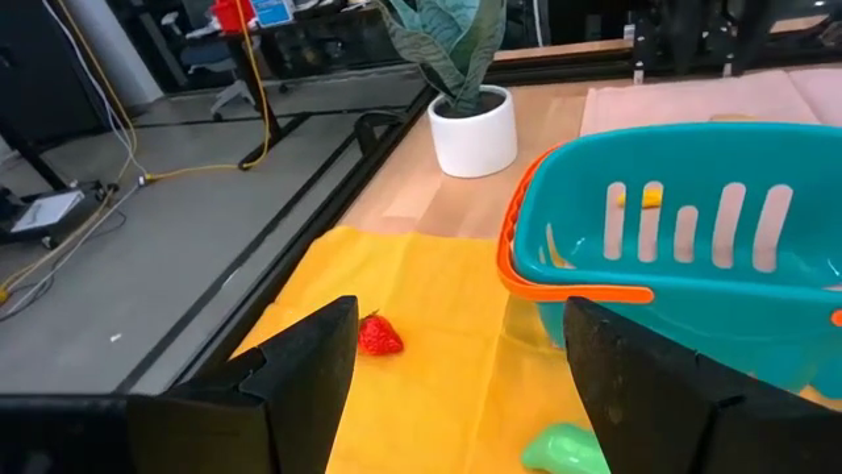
1. Suppose the right side of the image were blacked out. Would the part of the teal basket near (750, 315) be hidden?
Yes
2. Hand placement for shoving the small strawberry near (378, 341) toward the gripper: right or left side of it, from the camera's view?
Left
3. Pulling the teal basket near (750, 315) to centre it in the picture: is the trailing edge its left or right side?
Right
